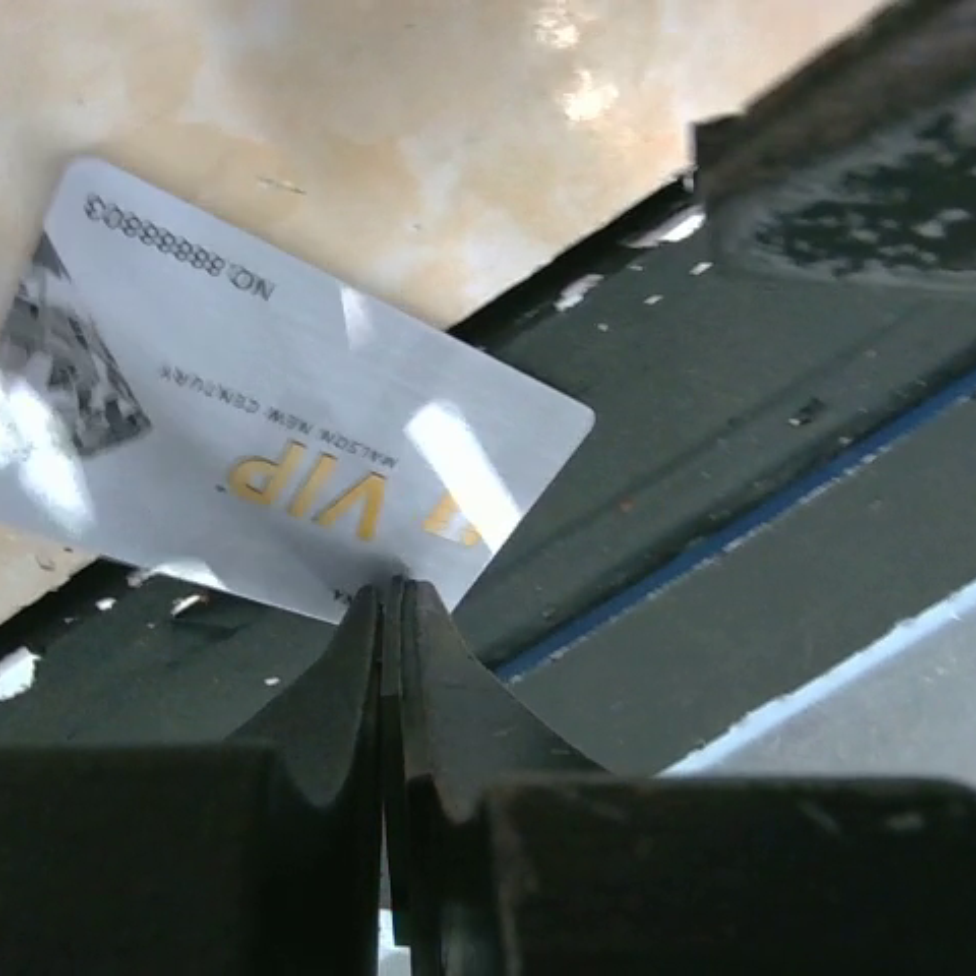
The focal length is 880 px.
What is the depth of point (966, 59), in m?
0.044
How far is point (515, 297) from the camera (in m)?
0.132
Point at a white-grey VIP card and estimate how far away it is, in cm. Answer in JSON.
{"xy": [230, 428], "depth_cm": 12.9}
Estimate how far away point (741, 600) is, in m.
0.174
